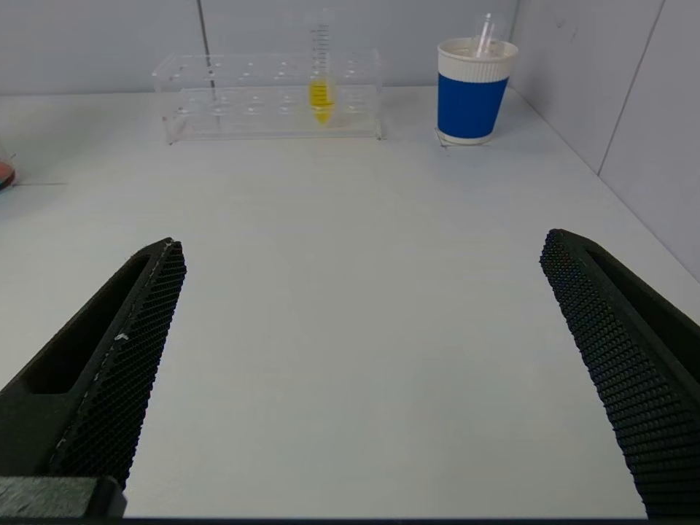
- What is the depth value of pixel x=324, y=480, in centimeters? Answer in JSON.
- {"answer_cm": 21.9}
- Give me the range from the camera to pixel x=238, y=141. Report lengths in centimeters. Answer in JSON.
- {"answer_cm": 51.7}
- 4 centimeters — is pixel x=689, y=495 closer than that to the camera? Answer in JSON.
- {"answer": false}
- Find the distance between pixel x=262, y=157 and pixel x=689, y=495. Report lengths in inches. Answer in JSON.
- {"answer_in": 18.1}
